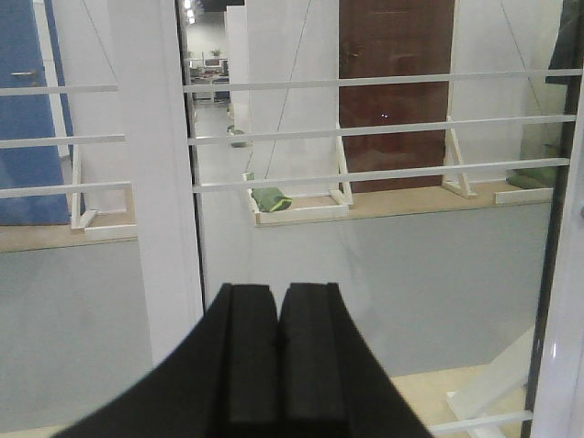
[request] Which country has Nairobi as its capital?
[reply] Kenya
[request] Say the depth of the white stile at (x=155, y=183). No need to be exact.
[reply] The white stile at (x=155, y=183) has a depth from the camera of 606 mm.
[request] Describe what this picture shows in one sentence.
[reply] A dark gripper points toward a white frame with upright posts and horizontal bars, with a blue door and a brown door visible behind it.
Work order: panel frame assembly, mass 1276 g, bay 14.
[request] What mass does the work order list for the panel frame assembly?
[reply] The work order lists a mass of 1276 g.
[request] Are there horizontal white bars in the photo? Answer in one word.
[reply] Yes
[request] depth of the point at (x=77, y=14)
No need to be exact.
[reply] The point at (x=77, y=14) has a depth from the camera of 558 mm.
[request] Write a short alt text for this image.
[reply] A black gripper in front of white posts and rails, with doors in the background.
